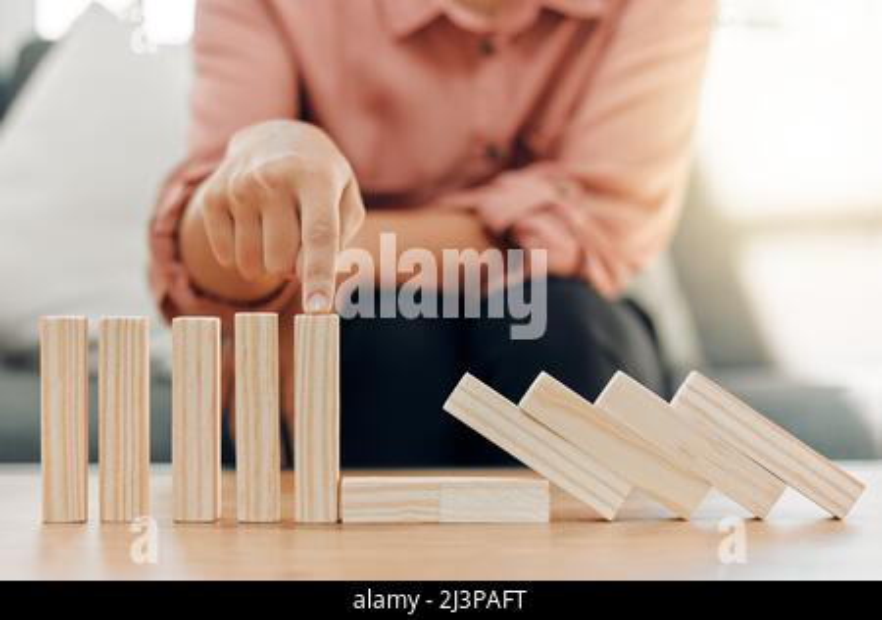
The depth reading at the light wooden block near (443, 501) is 784 mm.
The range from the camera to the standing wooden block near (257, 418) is 784 mm.
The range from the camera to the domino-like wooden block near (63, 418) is 798 mm.
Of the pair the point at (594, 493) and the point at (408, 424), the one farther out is the point at (408, 424).
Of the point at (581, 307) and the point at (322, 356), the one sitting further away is the point at (581, 307).
